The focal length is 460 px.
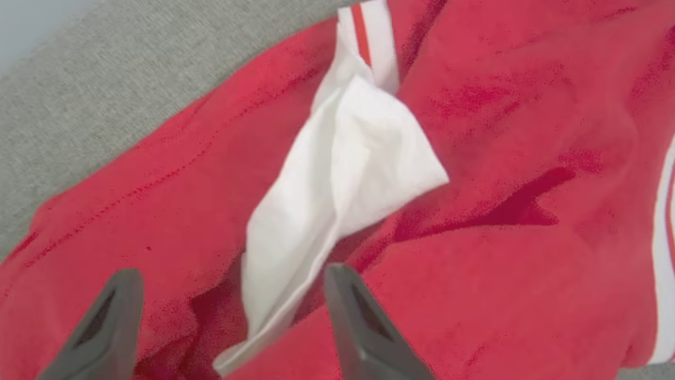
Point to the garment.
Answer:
(533,112)

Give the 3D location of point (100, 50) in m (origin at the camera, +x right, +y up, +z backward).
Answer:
(-0.114, 0.069, -0.207)

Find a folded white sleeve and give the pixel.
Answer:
(336, 178)

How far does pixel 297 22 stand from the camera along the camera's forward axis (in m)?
0.229

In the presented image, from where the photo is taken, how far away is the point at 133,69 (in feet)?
0.684

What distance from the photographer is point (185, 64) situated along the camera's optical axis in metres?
0.213

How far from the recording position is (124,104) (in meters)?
0.204

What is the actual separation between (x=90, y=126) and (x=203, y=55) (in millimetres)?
63

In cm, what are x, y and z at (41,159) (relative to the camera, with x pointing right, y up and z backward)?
(-13.5, 1.5, -19.1)

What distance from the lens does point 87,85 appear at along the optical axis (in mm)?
204

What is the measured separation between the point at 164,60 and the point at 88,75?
38 mm

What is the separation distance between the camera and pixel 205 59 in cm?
21.6

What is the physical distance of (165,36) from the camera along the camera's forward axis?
0.699ft

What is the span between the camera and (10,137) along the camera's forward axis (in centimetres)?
19.3
